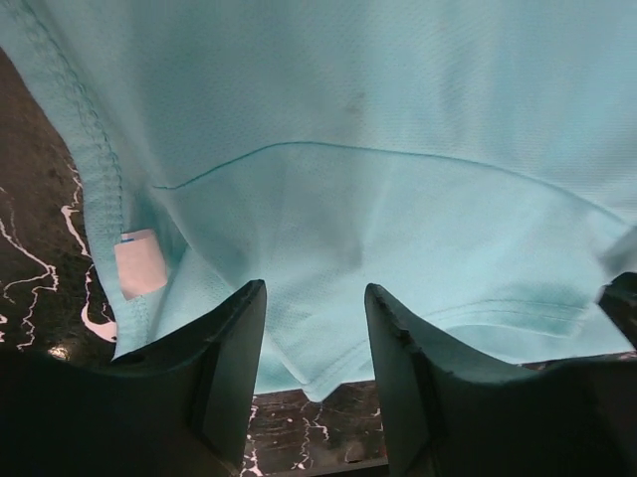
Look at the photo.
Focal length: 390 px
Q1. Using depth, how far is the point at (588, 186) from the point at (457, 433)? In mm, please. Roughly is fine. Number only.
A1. 138

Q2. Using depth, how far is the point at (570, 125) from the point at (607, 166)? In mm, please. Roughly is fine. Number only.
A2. 25

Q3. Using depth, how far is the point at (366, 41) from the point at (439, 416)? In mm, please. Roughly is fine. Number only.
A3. 103

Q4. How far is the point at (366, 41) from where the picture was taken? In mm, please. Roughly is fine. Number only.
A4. 115

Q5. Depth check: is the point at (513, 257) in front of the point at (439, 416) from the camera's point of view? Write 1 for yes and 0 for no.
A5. 0

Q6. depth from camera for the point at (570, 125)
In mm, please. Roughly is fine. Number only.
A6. 139

